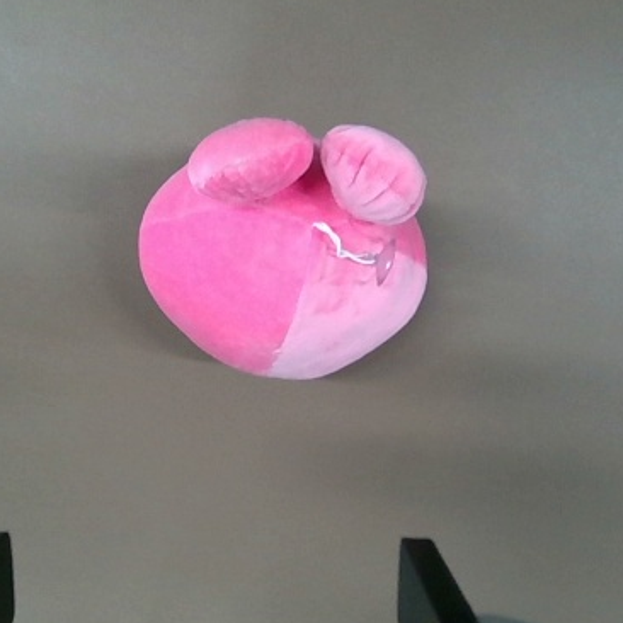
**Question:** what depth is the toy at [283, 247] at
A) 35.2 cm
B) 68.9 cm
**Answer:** A

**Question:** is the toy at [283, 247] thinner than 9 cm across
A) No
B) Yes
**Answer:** A

